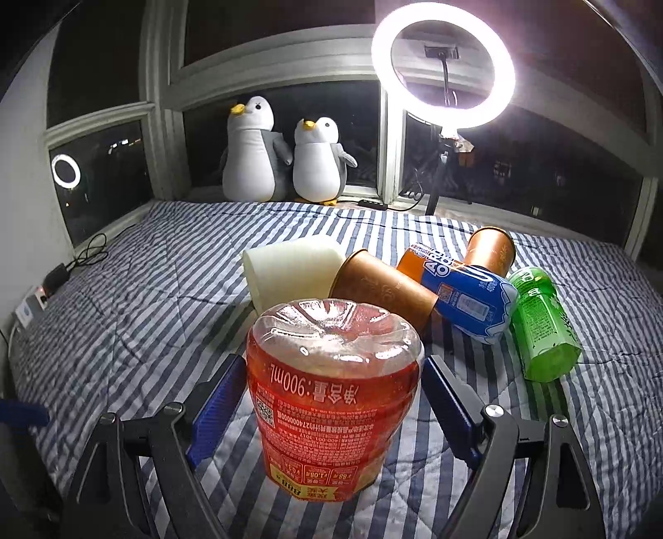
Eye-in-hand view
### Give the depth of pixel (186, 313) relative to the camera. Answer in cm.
27.4 cm

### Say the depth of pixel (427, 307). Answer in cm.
20.3 cm

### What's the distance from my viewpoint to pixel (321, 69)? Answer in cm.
43.4 cm

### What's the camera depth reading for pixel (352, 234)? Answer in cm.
42.9 cm

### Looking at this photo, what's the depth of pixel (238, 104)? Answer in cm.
46.1 cm

